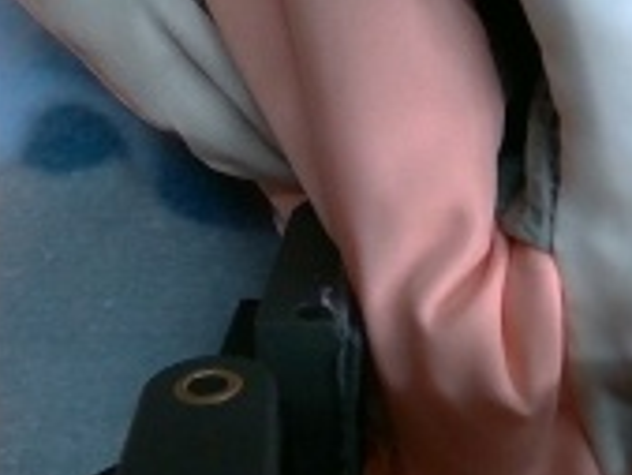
[request] What's the depth of pixel 177,20 in this frame? In cm, please. A rough figure will do. Reply in plain English.
[reply] The camera depth at pixel 177,20 is 9 cm.
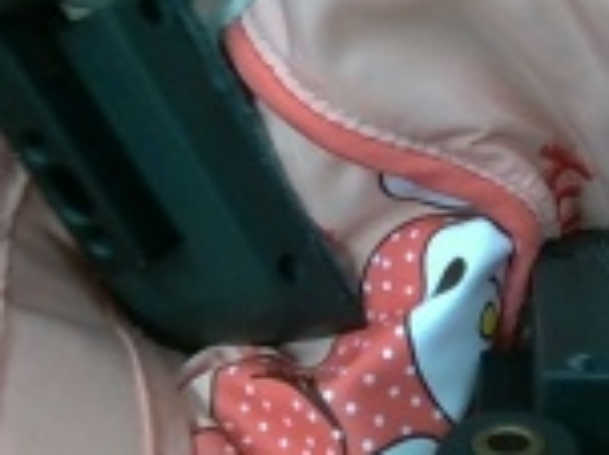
[request] What's the depth of pixel 461,142 in this frame? In cm, please. A rough figure will do. Reply in plain English.
[reply] The camera depth at pixel 461,142 is 12 cm.
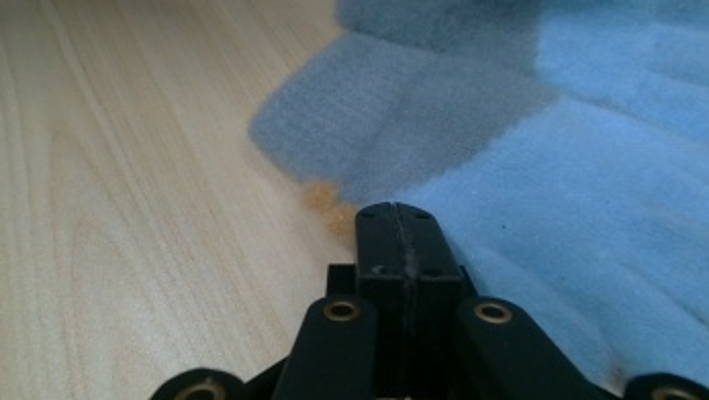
[request] What's the depth of pixel 370,21 in this frame? In cm, please. A rough figure will do. Reply in plain English.
[reply] The camera depth at pixel 370,21 is 16 cm.
